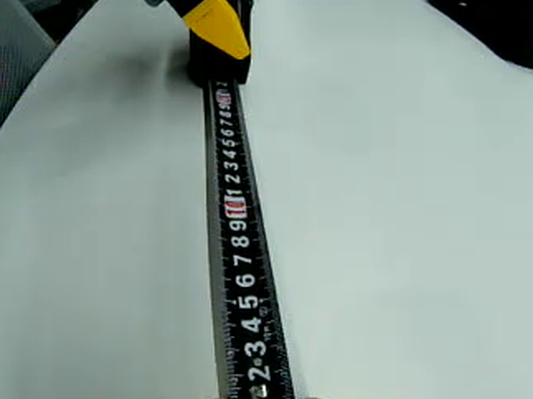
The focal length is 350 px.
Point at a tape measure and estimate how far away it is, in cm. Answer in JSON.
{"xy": [261, 398], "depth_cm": 11.5}
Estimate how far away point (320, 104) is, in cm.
23.9
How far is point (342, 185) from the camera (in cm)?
19.5
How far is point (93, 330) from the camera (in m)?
0.140
